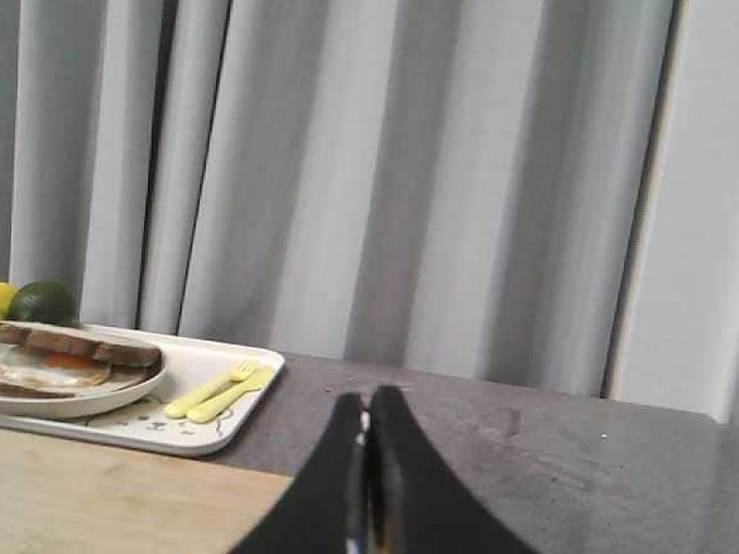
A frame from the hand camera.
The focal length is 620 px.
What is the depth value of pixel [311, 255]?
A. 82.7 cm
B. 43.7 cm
A
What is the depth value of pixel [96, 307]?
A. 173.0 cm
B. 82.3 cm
B
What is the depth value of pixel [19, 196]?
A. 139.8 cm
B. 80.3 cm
B
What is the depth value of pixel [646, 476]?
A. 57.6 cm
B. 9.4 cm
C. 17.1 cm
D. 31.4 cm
A
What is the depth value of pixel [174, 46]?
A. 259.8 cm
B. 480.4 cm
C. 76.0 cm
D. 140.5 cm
C
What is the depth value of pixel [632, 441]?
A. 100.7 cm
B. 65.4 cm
B
